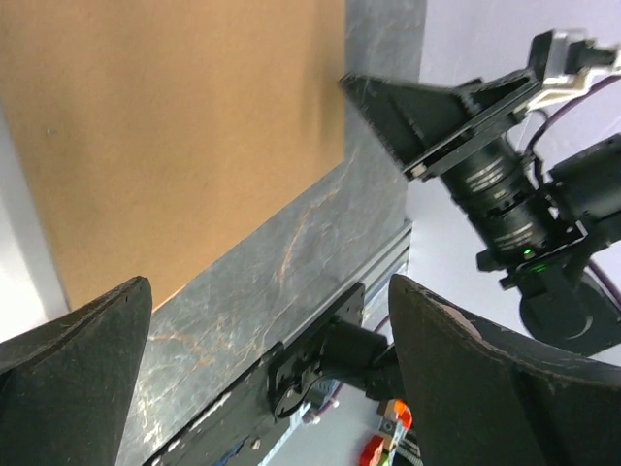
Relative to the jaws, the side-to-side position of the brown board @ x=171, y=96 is 5.1 centimeters to the left.
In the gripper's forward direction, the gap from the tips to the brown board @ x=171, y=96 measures 11.5 centimeters.
